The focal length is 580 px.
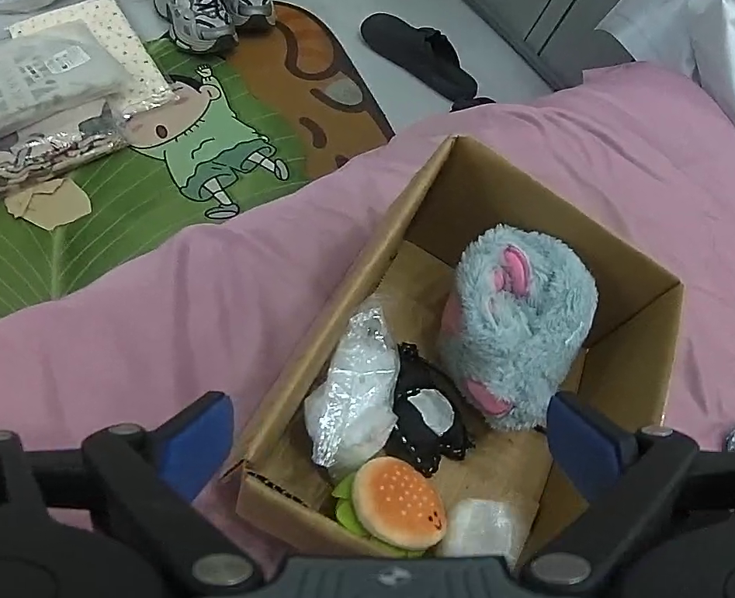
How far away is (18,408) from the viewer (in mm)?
236

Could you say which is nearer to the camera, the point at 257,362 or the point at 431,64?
the point at 257,362

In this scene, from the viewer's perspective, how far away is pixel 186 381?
0.882 feet

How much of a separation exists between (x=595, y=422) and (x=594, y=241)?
0.627ft

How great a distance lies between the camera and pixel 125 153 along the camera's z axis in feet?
2.735

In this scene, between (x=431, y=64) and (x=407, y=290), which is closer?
(x=407, y=290)

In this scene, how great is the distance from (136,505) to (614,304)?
29.1cm

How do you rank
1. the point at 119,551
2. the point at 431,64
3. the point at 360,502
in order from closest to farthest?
the point at 119,551
the point at 360,502
the point at 431,64

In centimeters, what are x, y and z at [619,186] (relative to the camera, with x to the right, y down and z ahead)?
(21.0, -9.2, 44.2)

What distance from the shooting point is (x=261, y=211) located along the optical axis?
339mm

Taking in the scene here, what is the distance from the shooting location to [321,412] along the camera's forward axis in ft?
0.757

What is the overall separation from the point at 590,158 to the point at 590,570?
445mm

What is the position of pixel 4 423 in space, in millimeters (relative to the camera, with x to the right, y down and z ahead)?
(-171, 61, 229)

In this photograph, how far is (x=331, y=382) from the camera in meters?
0.235

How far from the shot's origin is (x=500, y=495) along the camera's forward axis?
28.8 cm

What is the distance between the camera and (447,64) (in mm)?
1119

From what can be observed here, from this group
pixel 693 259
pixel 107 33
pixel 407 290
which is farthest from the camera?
pixel 107 33

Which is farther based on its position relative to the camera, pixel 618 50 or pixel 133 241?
pixel 618 50

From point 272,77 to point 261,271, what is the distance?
31.87 inches

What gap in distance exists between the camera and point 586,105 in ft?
1.598

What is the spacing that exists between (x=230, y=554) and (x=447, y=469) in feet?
0.776

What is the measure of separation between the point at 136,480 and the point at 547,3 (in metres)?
1.415

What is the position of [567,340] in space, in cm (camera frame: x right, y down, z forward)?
(9.5, 2.1, 26.3)
